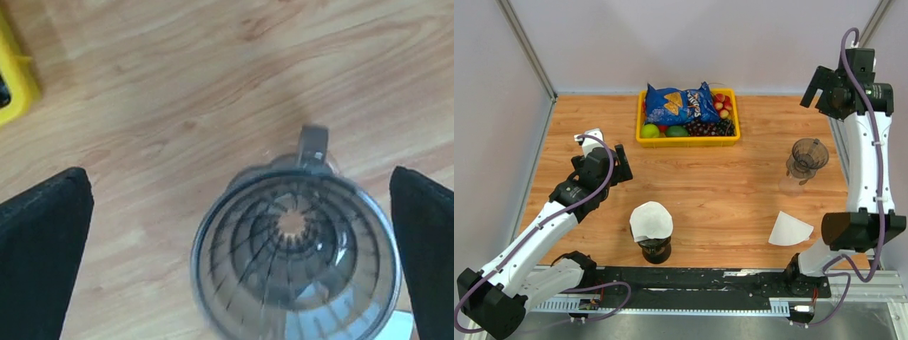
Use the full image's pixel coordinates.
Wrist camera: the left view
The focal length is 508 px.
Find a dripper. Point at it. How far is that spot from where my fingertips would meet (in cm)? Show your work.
Where the fingertips would meet: pixel (219, 179), depth ≈ 14.9 cm
Dripper: pixel (295, 265), depth ≈ 30.1 cm
Forward = object depth − fingertip depth = 30.1 − 14.9 = 15.2 cm
Right of the fingertips ≈ 3.9 cm
Down from the fingertips ≈ 7.0 cm
Straight-line distance = √(forward² + right² + down²) = √(15.2² + 3.9² + 7.0²) = 17.2 cm
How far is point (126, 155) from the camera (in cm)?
47.6
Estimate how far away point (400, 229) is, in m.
0.138
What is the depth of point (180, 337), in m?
0.481
